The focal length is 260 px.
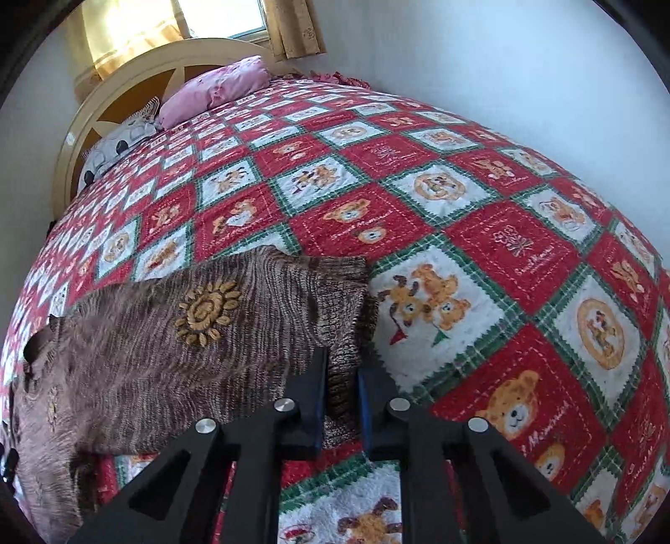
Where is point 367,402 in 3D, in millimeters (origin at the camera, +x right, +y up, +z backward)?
(10, -38, -79)

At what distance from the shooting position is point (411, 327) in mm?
131

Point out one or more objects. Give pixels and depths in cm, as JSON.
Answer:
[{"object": "quilt", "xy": [515, 251], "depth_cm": 14.9}]

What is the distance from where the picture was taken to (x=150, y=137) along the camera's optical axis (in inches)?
32.20

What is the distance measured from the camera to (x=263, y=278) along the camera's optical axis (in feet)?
0.530

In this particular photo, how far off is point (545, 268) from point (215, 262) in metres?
0.245

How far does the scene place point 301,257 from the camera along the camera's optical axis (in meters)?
0.172

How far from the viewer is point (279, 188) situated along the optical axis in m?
0.258

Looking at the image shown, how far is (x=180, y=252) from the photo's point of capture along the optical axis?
22.1 cm

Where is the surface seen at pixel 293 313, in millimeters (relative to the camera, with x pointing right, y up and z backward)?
(-25, -14, -139)

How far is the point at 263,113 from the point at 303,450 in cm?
67.9

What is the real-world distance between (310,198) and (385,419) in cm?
21.2

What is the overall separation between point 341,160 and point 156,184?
367mm

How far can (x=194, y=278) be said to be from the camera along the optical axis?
180 millimetres

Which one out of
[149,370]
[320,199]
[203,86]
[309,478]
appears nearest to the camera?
[309,478]

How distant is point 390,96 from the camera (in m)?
0.483

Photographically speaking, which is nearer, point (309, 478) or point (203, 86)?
point (309, 478)

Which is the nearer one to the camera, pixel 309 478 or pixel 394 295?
pixel 309 478
